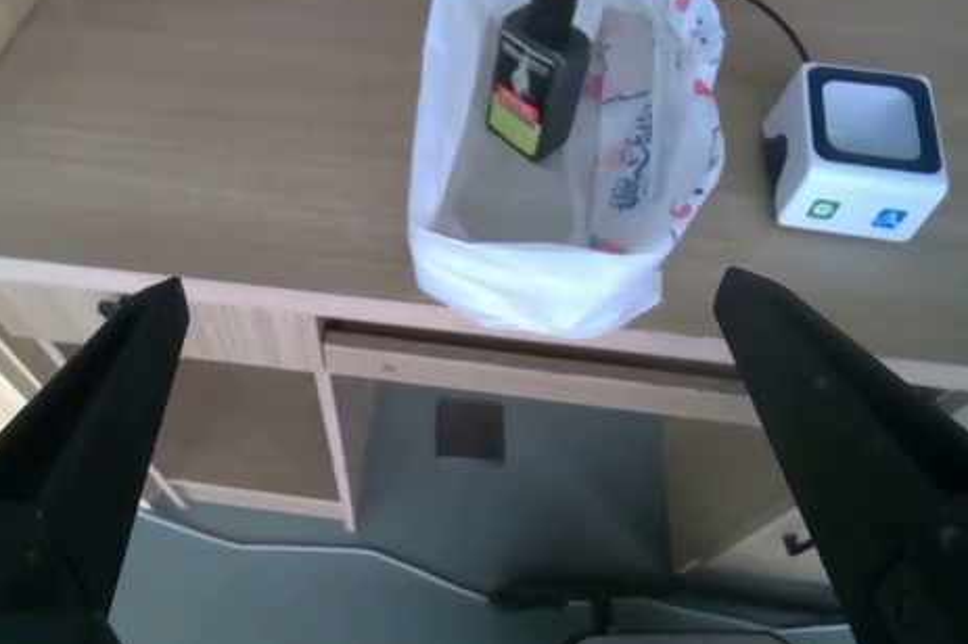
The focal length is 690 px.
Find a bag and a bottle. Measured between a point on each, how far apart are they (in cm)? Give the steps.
Bag: at (525, 254), depth ≈ 35.7 cm
Bottle: at (544, 44), depth ≈ 44.4 cm
Difference across the image ≈ 14.8 cm
Depth difference = 44.4 - 35.7 = 8.7 cm
Total distance = √(difference across the image² + depth difference²) = √(14.8² + 8.7²) = 17.2 cm
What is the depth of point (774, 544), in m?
0.799
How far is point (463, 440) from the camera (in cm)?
112.2
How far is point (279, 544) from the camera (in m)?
1.047
